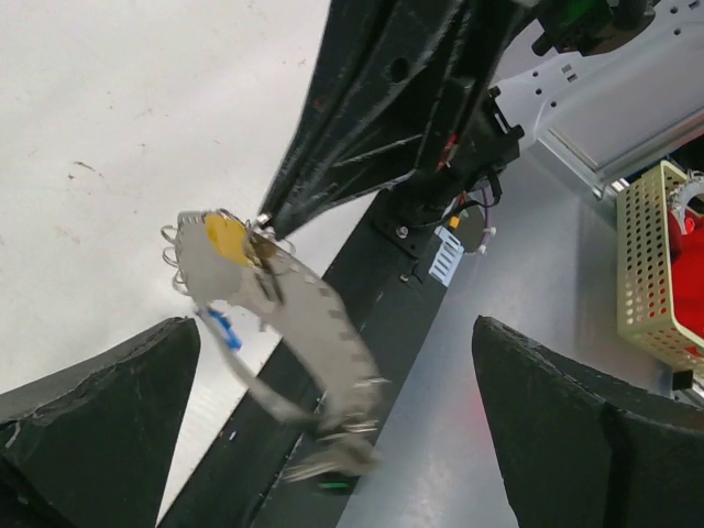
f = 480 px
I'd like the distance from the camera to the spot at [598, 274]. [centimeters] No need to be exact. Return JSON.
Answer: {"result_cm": 70}
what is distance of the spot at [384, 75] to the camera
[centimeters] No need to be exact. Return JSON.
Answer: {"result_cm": 18}
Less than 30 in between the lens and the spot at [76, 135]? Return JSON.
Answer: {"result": true}
